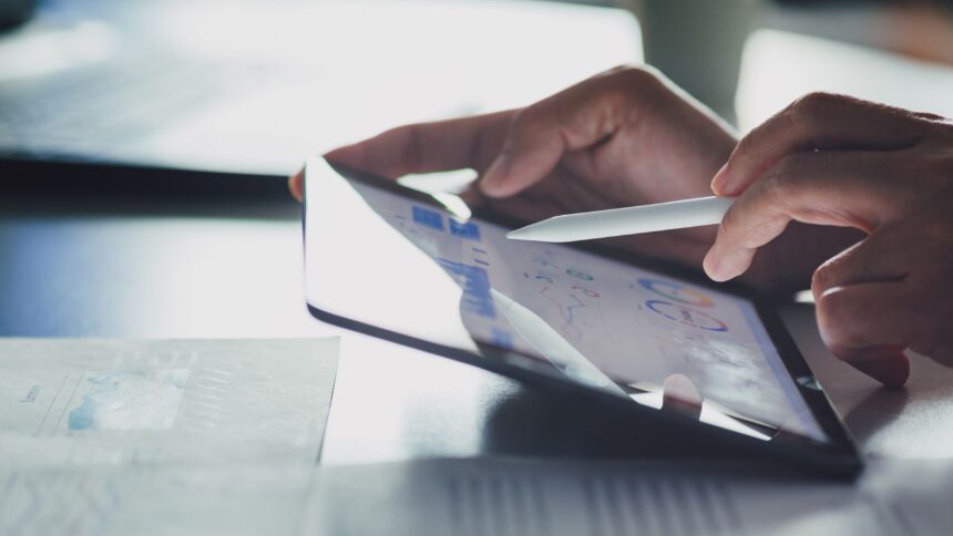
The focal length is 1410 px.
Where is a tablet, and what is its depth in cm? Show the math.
Position in the image: (563, 318)
Edge pixels: (304, 223), (858, 454)
Size in the image = √((858 − 304)² + (454 − 223)²) = 600 px
Physical size ≈ 23.6 cm
Distance from the camera = focal length × physical size / size in the image = 1410 × 23.6 / 600 = 55.5 cm
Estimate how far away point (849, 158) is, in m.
0.55
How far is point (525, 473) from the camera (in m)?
0.50
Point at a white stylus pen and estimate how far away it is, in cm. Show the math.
Position in the image: (626, 220)
Edge pixels: (509, 237), (730, 203)
Size in the image = √((730 − 509)² + (237 − 203)²) = 224 px
Physical size ≈ 9.2 cm
Distance from the camera = focal length × physical size / size in the image = 1410 × 9.2 / 224 = 57.9 cm
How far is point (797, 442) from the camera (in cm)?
49.5
